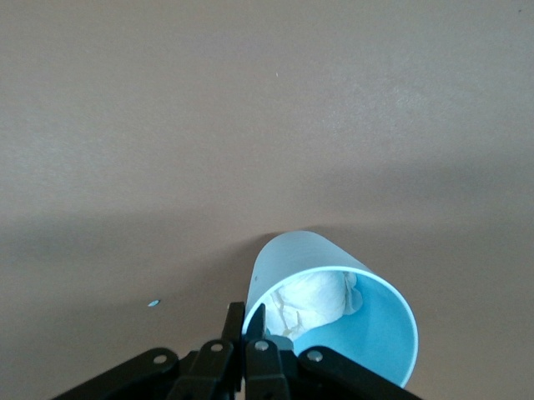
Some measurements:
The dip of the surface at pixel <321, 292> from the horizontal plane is 9 degrees.
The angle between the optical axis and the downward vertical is 7 degrees.
